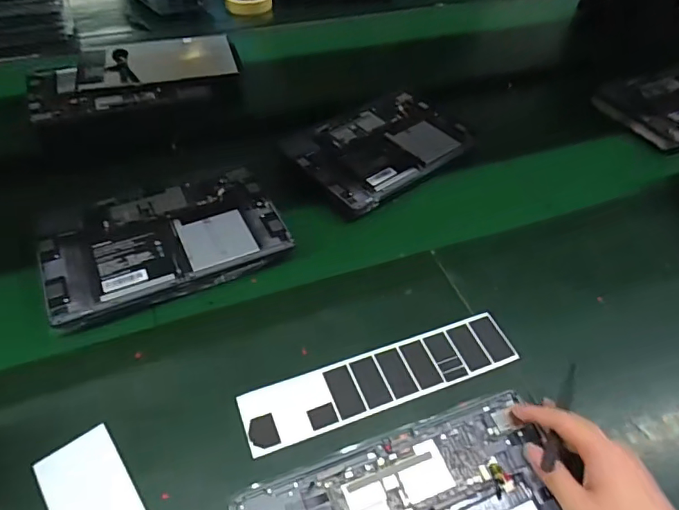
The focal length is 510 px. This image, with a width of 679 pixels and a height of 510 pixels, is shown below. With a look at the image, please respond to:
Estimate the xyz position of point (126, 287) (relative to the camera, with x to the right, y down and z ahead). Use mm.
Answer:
(-215, 33, 513)

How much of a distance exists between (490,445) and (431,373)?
87 millimetres

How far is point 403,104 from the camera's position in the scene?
762 millimetres

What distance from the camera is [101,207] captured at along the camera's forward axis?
22.92 inches

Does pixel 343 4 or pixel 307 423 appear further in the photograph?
pixel 343 4

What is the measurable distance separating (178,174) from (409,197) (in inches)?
11.56

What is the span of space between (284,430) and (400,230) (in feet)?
0.971

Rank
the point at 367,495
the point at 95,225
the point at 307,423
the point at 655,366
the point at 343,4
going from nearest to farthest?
the point at 367,495
the point at 307,423
the point at 655,366
the point at 95,225
the point at 343,4

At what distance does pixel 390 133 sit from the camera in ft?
2.315

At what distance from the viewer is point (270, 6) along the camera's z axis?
3.365 ft

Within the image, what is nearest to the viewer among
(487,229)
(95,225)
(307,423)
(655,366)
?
(307,423)

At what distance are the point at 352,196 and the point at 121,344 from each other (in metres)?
0.306

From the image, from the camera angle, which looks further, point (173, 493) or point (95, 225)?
point (95, 225)

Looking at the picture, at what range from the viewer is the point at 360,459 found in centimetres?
40.4

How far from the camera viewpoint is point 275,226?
575 mm

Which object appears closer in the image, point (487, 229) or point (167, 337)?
point (167, 337)

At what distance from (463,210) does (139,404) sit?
44.1 cm

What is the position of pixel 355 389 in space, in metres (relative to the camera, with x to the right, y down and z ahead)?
(0.015, 0.124, 0.467)

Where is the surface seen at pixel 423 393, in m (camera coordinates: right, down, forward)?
(0.078, 0.129, 0.471)

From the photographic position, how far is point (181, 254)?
54.3 centimetres

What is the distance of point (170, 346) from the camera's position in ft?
1.586

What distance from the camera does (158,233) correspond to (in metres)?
0.561

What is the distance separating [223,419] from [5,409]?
0.180m
